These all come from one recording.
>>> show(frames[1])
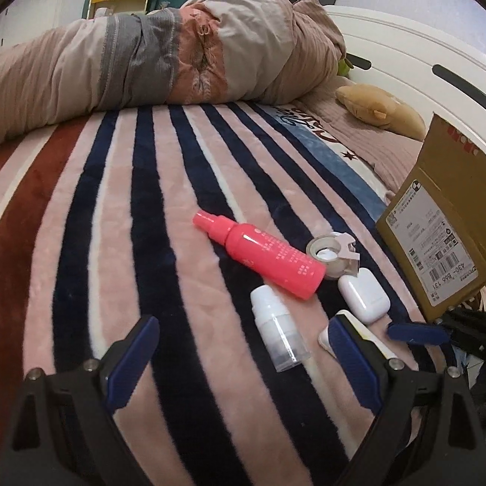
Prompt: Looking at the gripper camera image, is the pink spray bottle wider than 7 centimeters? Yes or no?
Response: No

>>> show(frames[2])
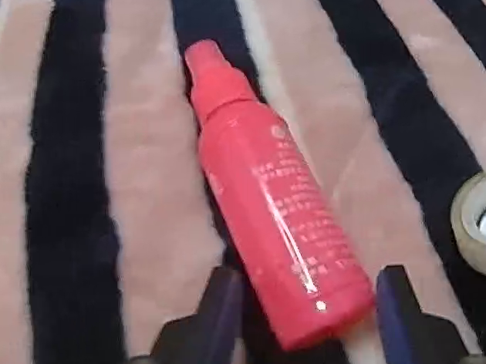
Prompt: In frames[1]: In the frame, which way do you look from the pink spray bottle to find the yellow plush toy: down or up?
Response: Up

